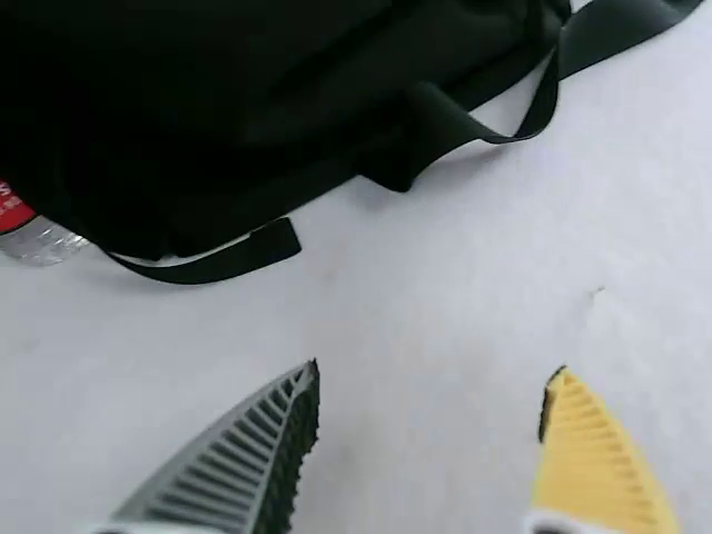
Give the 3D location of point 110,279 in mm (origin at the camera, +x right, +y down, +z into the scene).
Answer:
(-127, 6, 260)

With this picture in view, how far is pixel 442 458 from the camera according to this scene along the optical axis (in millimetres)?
172

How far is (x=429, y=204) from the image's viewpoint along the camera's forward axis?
24.5cm

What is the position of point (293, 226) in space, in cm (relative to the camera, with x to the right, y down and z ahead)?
(-3.3, -2.2, 25.7)

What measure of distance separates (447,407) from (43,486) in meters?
0.160

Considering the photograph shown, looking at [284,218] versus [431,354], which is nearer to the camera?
[431,354]

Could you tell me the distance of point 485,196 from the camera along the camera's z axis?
0.241m

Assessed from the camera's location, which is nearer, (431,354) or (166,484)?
(166,484)

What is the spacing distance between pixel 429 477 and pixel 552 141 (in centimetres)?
17.8

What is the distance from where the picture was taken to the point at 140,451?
0.648 feet

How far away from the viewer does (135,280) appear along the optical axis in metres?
0.256

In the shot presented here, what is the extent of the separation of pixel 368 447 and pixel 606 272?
12.2 cm

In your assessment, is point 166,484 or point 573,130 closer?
point 166,484

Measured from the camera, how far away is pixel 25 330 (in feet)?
0.822

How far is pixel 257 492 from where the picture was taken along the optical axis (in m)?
0.085

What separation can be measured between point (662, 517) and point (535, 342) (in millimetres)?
119

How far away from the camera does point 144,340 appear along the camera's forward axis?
232 millimetres
